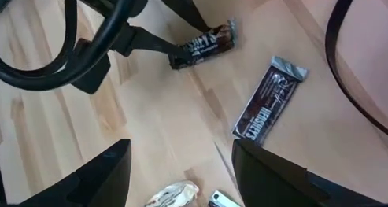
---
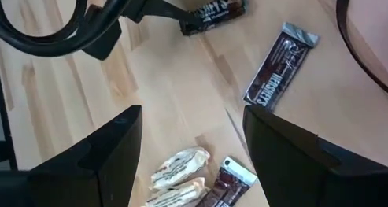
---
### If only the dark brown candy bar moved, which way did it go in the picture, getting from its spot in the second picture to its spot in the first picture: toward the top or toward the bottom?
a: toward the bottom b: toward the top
a

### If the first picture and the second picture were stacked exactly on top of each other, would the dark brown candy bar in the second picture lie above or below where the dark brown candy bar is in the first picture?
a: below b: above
b

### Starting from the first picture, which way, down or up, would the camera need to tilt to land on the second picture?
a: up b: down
b

